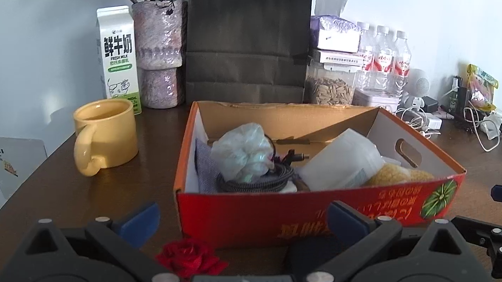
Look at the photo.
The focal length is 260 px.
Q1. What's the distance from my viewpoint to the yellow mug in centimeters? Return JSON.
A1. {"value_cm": 32.1}

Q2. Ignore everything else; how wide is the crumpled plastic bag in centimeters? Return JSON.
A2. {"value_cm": 6.2}

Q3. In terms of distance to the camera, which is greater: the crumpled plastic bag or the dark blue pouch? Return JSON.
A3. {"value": "crumpled plastic bag"}

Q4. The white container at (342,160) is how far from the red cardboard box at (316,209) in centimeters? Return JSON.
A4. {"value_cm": 7.8}

